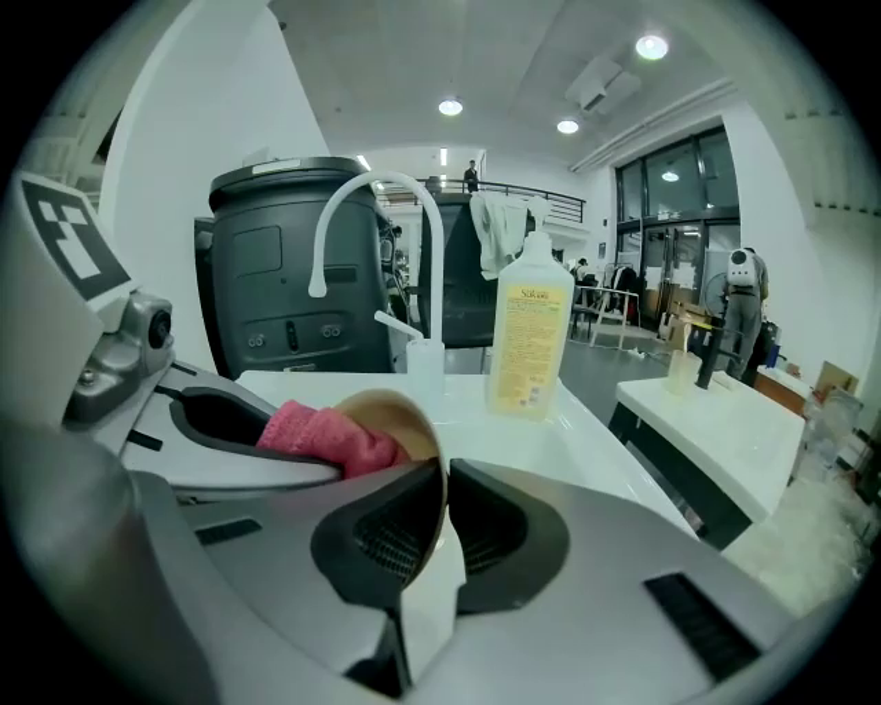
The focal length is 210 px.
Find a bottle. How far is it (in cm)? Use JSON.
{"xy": [533, 302], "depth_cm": 24.2}
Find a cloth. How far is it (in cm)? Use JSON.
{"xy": [500, 216], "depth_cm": 59.9}
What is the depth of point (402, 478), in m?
0.082
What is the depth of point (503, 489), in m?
0.072
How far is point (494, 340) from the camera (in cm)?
28.4
